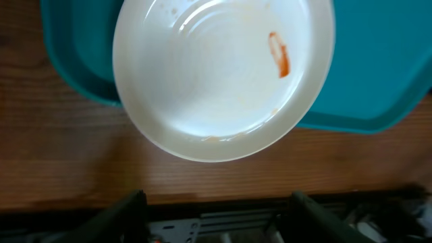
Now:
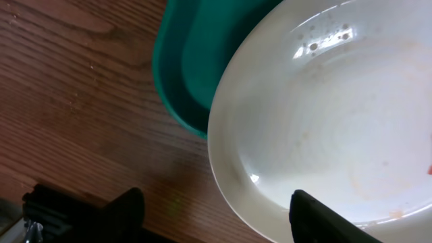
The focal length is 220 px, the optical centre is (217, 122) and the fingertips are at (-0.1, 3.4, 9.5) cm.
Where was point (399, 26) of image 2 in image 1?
out of view
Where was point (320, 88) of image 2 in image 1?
[191, 40]
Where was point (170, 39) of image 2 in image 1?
[57, 34]
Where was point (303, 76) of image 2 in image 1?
[175, 35]
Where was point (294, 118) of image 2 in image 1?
[182, 67]
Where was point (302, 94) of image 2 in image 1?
[181, 48]
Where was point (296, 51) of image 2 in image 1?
[163, 18]
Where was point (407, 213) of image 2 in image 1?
[279, 108]
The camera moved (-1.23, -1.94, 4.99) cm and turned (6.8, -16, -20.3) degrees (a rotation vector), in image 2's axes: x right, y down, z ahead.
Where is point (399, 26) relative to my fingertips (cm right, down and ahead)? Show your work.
Same point in image 1: out of view, so can't triangulate
Estimated depth ~ 11.1 cm
Right of the camera = (x - centre x) * depth / focal length = (399 - 217) * 11.1 / 220 = 9.2 cm
Down from the camera = (y - centre y) * depth / focal length = (26 - 122) * 11.1 / 220 = -4.8 cm
Offset = (right, down, depth) - fingertips = (9.2, -4.8, 11.1) - (-0.1, 3.4, 9.5) = (9.3, -8.2, 1.6) cm
Between the fingers? no
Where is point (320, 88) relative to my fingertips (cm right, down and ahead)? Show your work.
Same point in image 1: (191, 40)
Lens distortion: small
Corrected for the turn = (191, 40) rotated by (-6.8, 16, 20.3) degrees = (277, 74)
Shift in x = 277 - 320 = -43 px
Pixels from centre = 277 - 217 = 60 px
Depth = (focal length * move right - pixels from centre * move ahead) / shift = (220 * (-1.23) - 60 * 4.99) / (-43) = (-270.6 - 299.4) / (-43) = -570 / (-43) = 13.3 cm
Right of the camera = (x - centre x) * depth / focal length = (320 - 217) * 13.3 / 220 = 6.2 cm
Down from the camera = (y - centre y) * depth / focal length = (88 - 122) * 13.3 / 220 = -2.1 cm
Offset = (right, down, depth) - fingertips = (6.2, -2.1, 13.3) - (-0.1, 3.4, 9.5) = (6.3, -5.5, 3.8) cm
Between the fingers? no
